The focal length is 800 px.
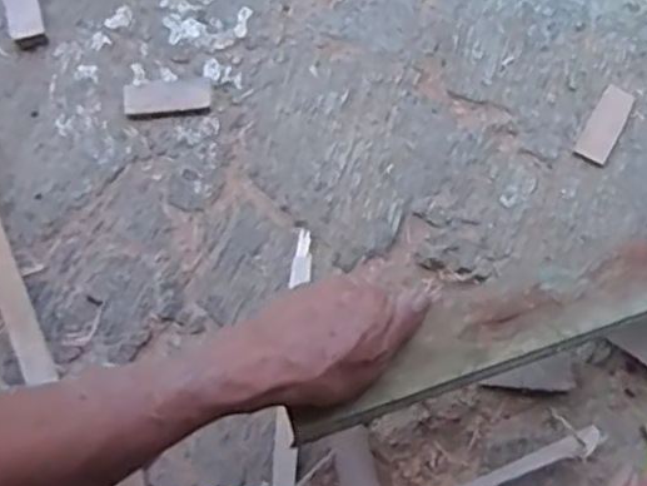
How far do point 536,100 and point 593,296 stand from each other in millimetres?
219

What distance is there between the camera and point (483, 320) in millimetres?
563

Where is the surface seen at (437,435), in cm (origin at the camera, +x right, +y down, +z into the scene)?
(9.7, 15.9, 66.3)

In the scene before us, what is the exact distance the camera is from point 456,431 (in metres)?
0.665

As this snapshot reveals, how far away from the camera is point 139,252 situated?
71.7 cm

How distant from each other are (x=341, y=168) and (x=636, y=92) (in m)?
0.278

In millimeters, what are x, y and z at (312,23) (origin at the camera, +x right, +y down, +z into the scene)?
(-7, -208, 763)

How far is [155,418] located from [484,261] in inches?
13.18

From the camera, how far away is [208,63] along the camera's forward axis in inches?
29.77

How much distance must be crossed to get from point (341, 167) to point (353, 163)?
1.2cm

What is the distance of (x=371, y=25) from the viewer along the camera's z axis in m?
0.754

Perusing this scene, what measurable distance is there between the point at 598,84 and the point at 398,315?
32.6 cm

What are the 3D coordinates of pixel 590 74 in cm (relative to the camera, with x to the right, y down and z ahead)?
(24.6, -15.5, 71.3)

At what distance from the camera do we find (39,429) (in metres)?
0.420

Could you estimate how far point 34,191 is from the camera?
736 millimetres

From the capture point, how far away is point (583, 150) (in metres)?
0.695

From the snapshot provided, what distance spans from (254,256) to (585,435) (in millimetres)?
310

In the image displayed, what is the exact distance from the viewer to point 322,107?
2.412 feet
